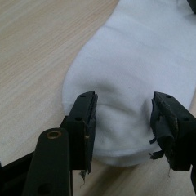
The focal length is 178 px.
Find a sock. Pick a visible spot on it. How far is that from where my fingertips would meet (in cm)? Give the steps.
Where the fingertips would meet: pixel (124, 109), depth ~ 11.4 cm
Sock: pixel (148, 53), depth ~ 12.7 cm
Ahead = object depth - fingertip depth = 12.7 - 11.4 = 1.3 cm
Right of the fingertips ~ 1.9 cm
Down from the fingertips ~ -4.0 cm
Distance = sqrt(ahead**2 + right**2 + down**2) = sqrt(1.3**2 + 1.9**2 + (-4.0)**2) = 4.6 cm
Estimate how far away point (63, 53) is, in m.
0.138
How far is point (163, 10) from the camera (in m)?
0.151
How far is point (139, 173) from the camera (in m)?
0.106
